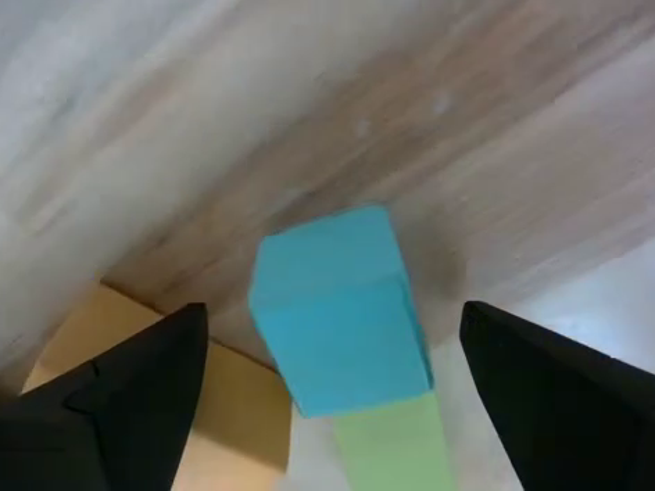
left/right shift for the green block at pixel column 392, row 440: 21 millimetres to the right.
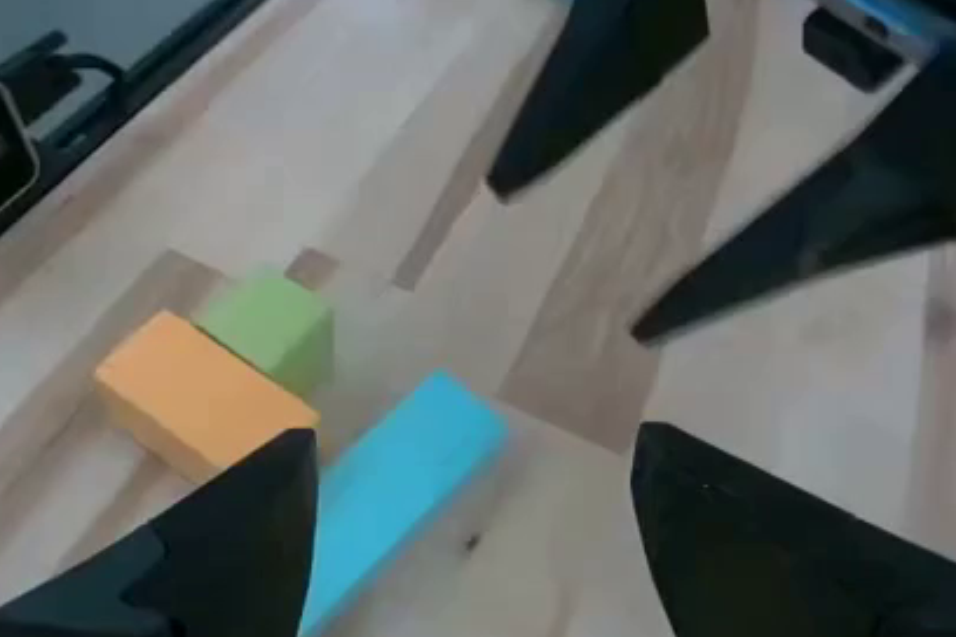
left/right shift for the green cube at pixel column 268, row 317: 51 millimetres to the left.
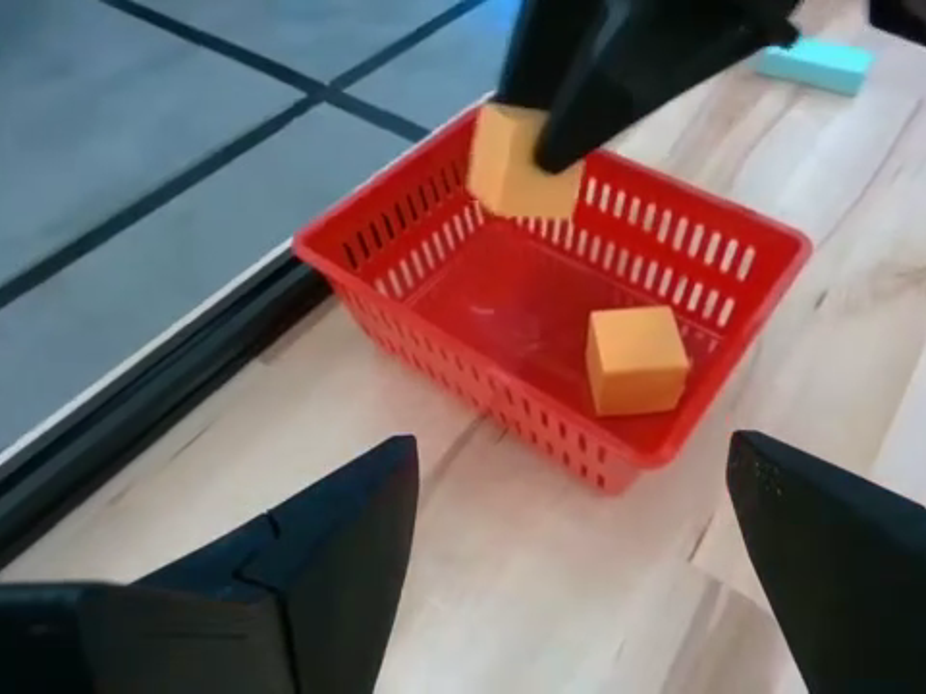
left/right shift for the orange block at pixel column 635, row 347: 32 millimetres to the right.
